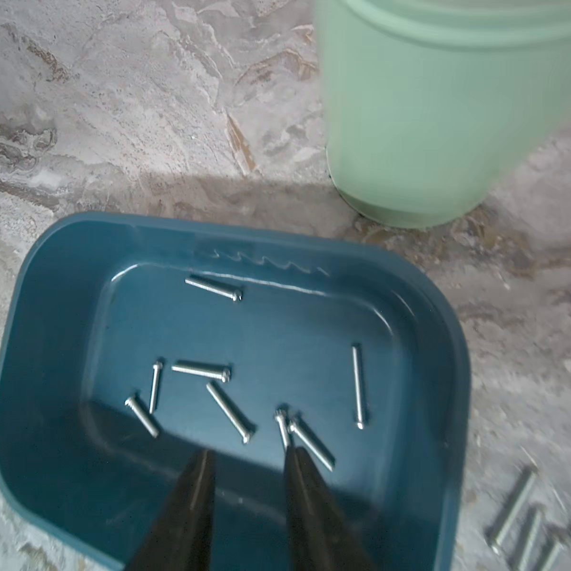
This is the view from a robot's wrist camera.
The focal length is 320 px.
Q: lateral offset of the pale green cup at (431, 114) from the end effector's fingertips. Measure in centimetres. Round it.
My estimate is 6 cm to the right.
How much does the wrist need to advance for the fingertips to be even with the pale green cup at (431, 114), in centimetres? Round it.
Roughly 5 cm ahead of the tips.
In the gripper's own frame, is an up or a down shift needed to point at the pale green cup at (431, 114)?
Move the gripper up.
